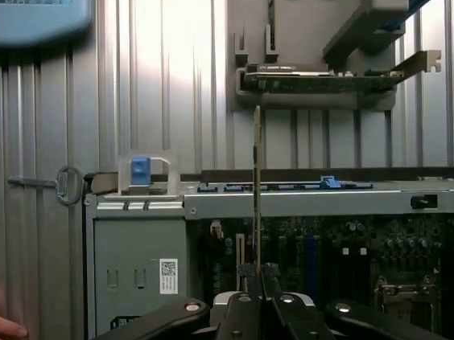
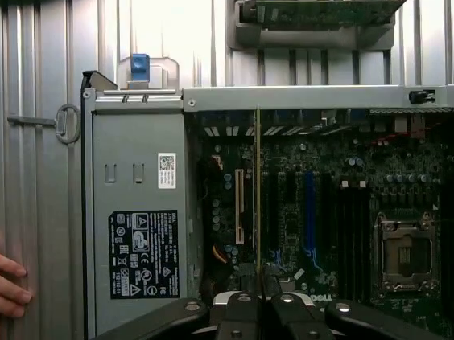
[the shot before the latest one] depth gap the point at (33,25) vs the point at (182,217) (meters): 0.12
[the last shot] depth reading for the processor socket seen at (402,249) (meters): 0.37
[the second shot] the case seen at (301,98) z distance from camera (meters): 0.22
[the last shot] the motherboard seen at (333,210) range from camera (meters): 0.37
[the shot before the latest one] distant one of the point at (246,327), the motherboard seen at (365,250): motherboard seen at (365,250)
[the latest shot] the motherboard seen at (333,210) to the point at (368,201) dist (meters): 0.04
